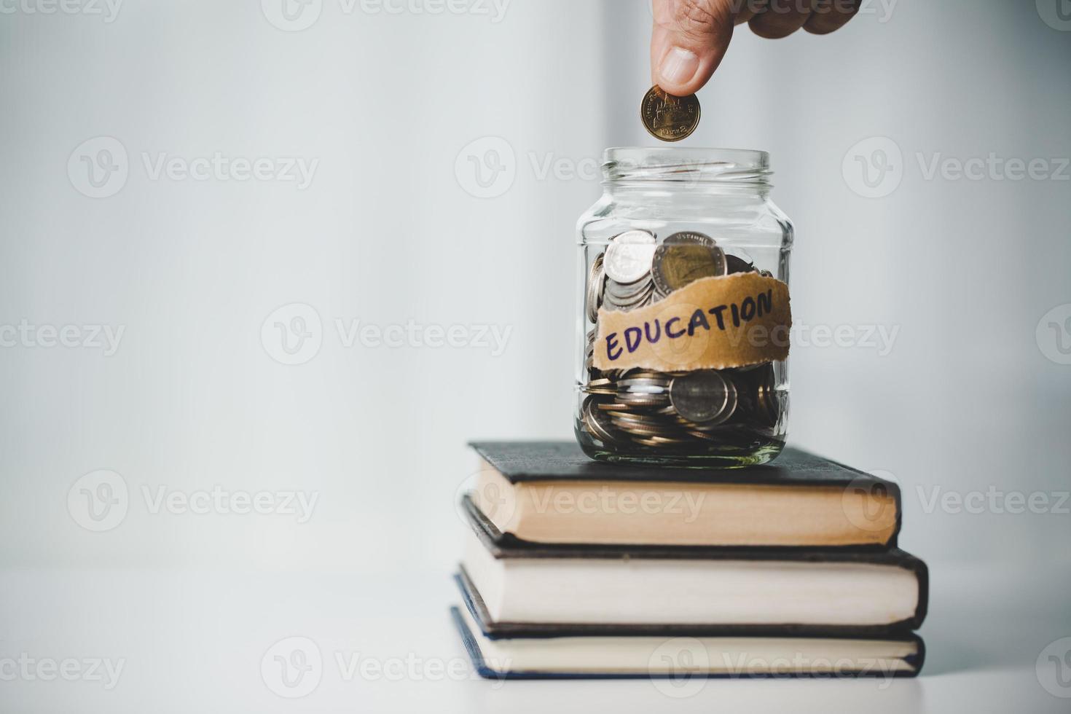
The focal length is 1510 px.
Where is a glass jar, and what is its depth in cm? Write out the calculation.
Position in the image: (683, 310)
Edge pixels: (681, 465), (685, 150)
Apparent size = √((685 - 681)² + (465 - 150)²) = 315 px
Actual size ≈ 11.1 cm
Depth = focal length × actual size / apparent size = 1510 × 11.1 / 315 = 53.2 cm
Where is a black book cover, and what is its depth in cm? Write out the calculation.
Position in the image: (588, 675)
Edge pixels: (469, 655), (919, 668)
Apparent size = √((919 - 469)² + (668 - 655)²) = 450 px
Actual size ≈ 15.5 cm
Depth = focal length × actual size / apparent size = 1510 × 15.5 / 450 = 52.0 cm
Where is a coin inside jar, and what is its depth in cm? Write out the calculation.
Position in the image: (685, 261)
Edge pixels: (651, 272), (723, 250)
Apparent size = √((723 - 651)² + (272 - 250)²) = 75 px
Actual size ≈ 2.6 cm
Depth = focal length × actual size / apparent size = 1510 × 2.6 / 75 = 52.3 cm
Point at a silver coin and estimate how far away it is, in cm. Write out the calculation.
Position in the image: (596, 288)
Edge pixels: (591, 321), (599, 253)
Apparent size = √((599 - 591)² + (321 - 253)²) = 68 px
Actual size ≈ 2.5 cm
Depth = focal length × actual size / apparent size = 1510 × 2.5 / 68 = 55.5 cm
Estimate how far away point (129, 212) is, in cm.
70.5
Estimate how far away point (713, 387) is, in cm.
52.0
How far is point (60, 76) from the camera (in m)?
0.701
